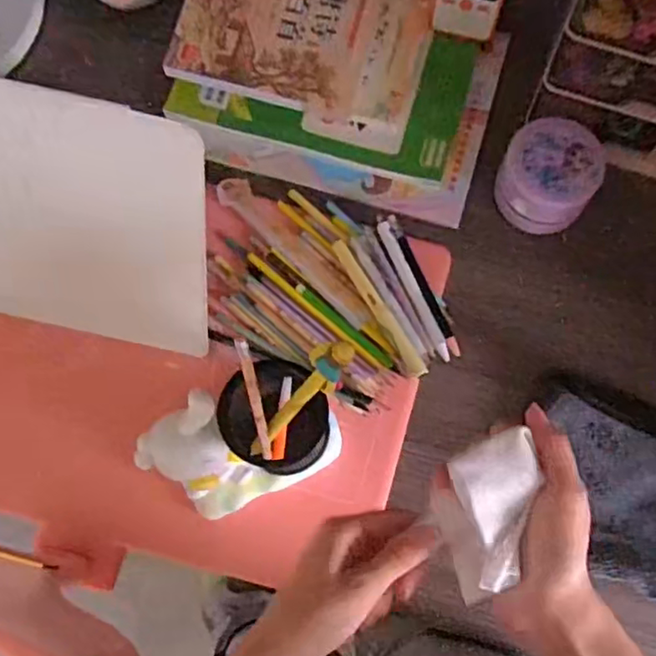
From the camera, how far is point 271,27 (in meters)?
0.592

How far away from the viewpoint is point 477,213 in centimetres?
57.7

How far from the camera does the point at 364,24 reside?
0.597m

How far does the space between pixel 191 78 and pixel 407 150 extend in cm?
20.0

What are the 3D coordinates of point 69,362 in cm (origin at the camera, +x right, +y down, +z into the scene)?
(-22.6, 3.5, 56.7)

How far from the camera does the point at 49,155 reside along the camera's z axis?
472 mm

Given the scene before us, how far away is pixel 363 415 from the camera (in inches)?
20.18

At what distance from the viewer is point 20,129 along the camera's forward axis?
463mm

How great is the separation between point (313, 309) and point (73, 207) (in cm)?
19.7

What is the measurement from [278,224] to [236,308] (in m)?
0.086

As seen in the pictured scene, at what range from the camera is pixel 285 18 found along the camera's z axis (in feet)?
1.949

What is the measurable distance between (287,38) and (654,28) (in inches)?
11.81

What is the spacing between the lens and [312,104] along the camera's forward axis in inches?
23.13

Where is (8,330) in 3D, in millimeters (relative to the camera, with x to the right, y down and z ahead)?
(-277, 8, 569)

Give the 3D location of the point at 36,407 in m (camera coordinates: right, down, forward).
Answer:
(-0.263, 0.077, 0.580)

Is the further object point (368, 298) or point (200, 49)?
point (200, 49)

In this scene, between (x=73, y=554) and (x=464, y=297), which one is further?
(x=464, y=297)

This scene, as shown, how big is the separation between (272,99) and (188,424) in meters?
0.318

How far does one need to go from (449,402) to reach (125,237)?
11.37 inches

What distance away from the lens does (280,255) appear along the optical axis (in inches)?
22.00

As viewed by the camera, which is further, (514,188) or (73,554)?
(514,188)
